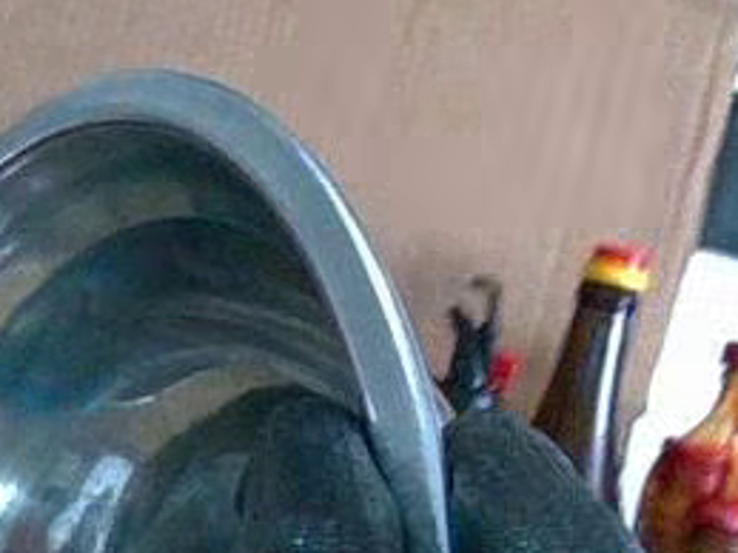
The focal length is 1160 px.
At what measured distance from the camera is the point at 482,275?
624 mm

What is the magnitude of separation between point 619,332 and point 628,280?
22 mm

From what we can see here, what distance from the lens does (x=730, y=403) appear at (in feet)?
1.86

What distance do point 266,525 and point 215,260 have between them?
0.260ft

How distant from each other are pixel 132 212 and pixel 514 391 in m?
0.49

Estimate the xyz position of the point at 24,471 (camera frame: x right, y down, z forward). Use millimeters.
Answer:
(-55, 31, 178)

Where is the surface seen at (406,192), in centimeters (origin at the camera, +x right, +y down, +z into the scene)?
(1.9, -4.3, 61.7)

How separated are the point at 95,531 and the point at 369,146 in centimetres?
45.4

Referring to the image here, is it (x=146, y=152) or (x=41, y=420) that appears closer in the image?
(x=146, y=152)

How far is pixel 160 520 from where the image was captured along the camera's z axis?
169 millimetres

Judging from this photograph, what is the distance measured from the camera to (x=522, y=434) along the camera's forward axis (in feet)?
0.29

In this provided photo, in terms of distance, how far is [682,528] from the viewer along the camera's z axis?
50.1 cm

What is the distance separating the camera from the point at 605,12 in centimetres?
63.3

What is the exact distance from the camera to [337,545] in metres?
0.07

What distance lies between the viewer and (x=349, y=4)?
610 mm

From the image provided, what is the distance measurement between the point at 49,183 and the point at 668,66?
536mm

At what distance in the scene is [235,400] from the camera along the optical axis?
160mm

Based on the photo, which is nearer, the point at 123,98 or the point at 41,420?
the point at 123,98

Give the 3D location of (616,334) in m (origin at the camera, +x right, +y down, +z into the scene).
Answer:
(0.105, 0.026, 0.498)
